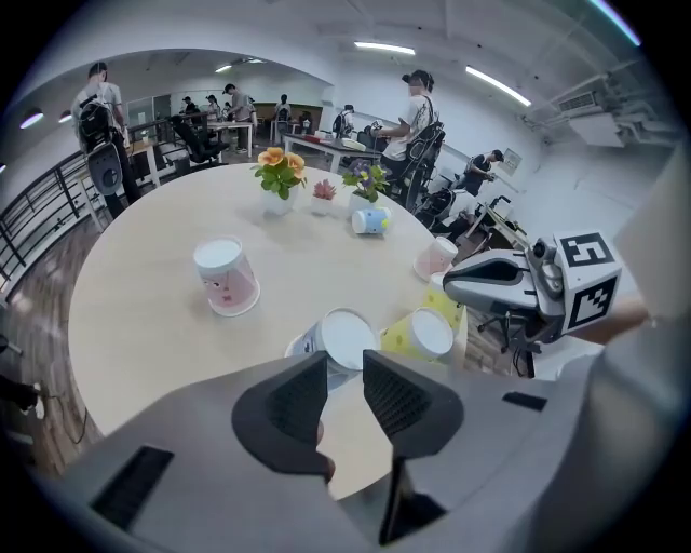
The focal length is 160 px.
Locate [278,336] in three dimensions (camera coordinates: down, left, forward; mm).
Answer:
(78, 81, 187)

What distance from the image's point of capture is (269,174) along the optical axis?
10.61 inches

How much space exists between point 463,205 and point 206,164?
12.495 feet

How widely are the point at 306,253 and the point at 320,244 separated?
0.041 m

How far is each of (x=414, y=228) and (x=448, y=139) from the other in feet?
14.478

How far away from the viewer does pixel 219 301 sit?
164 millimetres

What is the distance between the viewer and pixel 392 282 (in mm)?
305

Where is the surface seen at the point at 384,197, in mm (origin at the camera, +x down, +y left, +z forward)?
(-325, -177, 645)

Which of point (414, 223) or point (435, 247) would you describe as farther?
point (414, 223)

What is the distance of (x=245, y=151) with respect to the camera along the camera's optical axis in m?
2.904

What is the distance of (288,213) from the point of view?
0.375 m

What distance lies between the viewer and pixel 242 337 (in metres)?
0.173

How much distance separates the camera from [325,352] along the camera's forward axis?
0.346 ft

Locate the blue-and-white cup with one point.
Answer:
(342, 337)

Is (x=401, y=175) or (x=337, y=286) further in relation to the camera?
(x=401, y=175)

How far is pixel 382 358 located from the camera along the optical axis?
9.3cm

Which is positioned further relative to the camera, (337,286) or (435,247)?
(435,247)

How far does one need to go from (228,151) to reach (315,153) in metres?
2.204
